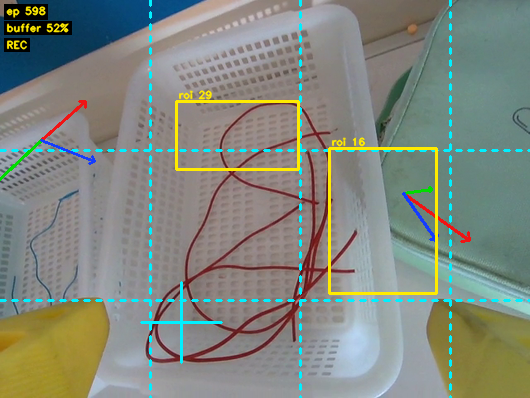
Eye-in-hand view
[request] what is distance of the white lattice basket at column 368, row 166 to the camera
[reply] 0.257 metres
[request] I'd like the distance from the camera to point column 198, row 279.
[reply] 0.381 metres
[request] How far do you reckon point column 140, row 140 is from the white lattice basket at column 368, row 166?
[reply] 0.254 metres
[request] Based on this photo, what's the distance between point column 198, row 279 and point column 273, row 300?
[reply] 0.094 metres
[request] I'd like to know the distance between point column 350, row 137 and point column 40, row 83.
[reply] 0.399 metres
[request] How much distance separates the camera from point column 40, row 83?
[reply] 0.419 metres
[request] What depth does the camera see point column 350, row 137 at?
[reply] 0.310 metres
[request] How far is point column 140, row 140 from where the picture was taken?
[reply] 0.370 metres
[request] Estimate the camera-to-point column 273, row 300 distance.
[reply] 0.345 metres
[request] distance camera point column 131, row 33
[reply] 0.375 metres
